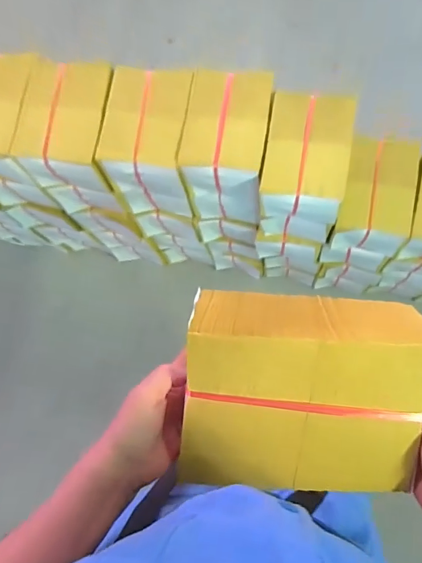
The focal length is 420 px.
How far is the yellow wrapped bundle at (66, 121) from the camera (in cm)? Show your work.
Edges: (57, 63), (57, 199)
Actual size ≈ 28.1 cm
Size in pixels = 199 - 63 = 136 px
Depth = focal length * actual size / size in pixels = 420 * 28.1 / 136 = 86.8 cm
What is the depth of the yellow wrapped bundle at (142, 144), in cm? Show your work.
Edges: (143, 69), (142, 213)
Actual size ≈ 31.5 cm
Size in pixels = sqrt((143 - 142)^2 + (213 - 69)^2) = 144 px
Depth = focal length * actual size / size in pixels = 420 * 31.5 / 144 = 91.9 cm
